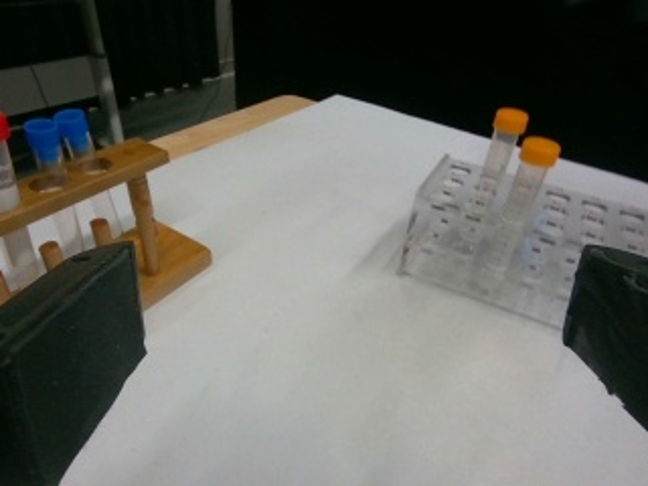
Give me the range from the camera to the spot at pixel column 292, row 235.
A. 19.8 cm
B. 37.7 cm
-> B
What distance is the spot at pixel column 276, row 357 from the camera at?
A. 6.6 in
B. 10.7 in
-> B
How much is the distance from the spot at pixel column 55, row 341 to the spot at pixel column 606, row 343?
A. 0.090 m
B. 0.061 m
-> A
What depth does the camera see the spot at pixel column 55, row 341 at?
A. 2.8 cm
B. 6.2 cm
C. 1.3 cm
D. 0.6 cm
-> B
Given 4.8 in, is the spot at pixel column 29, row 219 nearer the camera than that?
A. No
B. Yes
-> A
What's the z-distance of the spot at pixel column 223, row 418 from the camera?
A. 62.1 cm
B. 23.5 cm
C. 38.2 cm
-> B
